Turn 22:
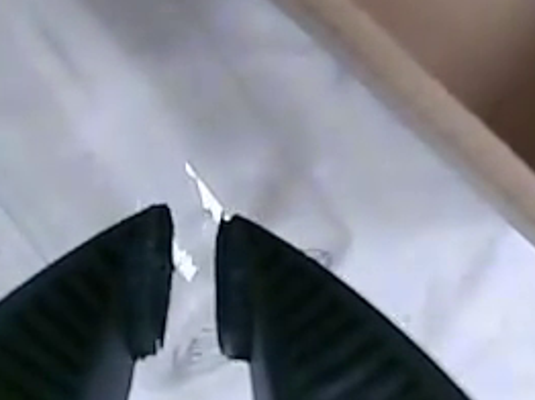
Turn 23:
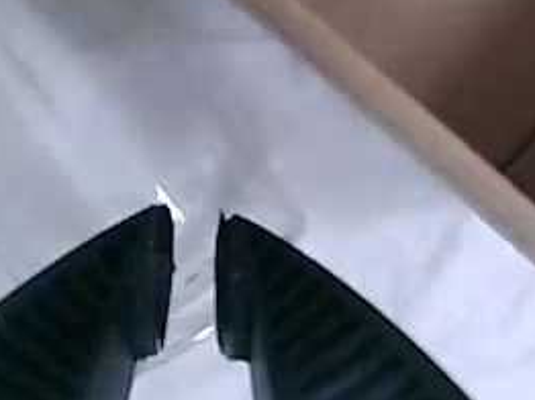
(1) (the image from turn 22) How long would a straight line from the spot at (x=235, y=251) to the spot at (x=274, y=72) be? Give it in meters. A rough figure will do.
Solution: The direct distance between the spot at (x=235, y=251) and the spot at (x=274, y=72) works out to 0.05 m.
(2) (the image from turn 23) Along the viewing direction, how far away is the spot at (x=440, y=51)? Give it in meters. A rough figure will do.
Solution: The z-distance from the camera to the spot at (x=440, y=51) is 0.17 m.
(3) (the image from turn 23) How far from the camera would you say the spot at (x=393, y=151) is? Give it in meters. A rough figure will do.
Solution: In camera coordinates, the spot at (x=393, y=151) has a depth of 0.17 m.
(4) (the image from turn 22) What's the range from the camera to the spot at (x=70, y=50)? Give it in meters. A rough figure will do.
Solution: The estimated depth of the spot at (x=70, y=50) from the camera is 0.17 m.
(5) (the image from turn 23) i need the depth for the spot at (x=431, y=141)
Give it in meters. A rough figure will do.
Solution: From where the picture was taken, the spot at (x=431, y=141) is about 0.13 m away.
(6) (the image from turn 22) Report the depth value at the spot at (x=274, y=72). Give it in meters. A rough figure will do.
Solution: The distance between the lens and the spot at (x=274, y=72) is 0.17 m.
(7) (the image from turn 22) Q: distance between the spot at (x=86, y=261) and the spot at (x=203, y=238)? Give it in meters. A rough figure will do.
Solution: The straight-line distance between the spot at (x=86, y=261) and the spot at (x=203, y=238) is 0.05 m.
